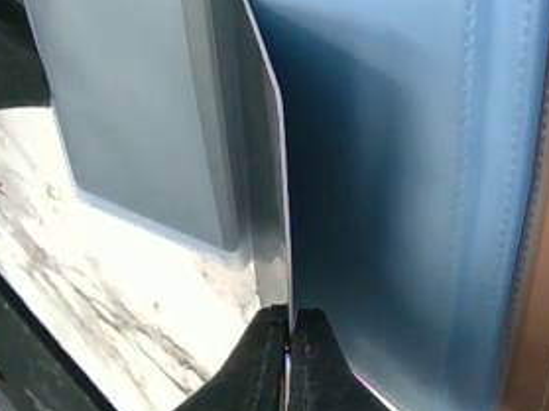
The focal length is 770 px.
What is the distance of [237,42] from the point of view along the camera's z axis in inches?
5.80

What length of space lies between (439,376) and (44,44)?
4.69 inches

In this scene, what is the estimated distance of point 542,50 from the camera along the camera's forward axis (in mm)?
94

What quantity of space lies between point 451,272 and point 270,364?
3.3 centimetres

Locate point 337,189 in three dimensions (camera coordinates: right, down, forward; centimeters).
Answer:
(1.1, -0.3, 13.6)

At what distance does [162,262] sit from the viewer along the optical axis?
24.1cm

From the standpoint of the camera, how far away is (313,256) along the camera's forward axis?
15.1 centimetres

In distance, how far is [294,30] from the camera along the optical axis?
12.7 cm

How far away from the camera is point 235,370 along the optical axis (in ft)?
0.355

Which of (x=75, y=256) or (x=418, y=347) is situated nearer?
(x=418, y=347)

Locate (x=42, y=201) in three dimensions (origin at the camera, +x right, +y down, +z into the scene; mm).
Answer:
(-86, -1, 295)

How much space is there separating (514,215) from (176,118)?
0.083m

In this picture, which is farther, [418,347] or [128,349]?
[128,349]

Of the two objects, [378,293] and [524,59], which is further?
[378,293]

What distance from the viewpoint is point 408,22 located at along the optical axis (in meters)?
0.107

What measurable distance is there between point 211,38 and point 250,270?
0.239 ft

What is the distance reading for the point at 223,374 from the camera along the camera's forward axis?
10.7 cm

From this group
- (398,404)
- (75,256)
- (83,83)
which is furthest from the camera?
(75,256)

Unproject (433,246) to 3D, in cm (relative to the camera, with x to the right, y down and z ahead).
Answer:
(2.6, 0.7, 12.2)

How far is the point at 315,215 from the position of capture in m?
0.145

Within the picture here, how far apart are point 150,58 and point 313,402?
0.092 metres

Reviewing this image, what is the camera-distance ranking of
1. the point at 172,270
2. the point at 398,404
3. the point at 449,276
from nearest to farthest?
the point at 449,276, the point at 398,404, the point at 172,270

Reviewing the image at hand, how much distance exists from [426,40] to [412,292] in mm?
45
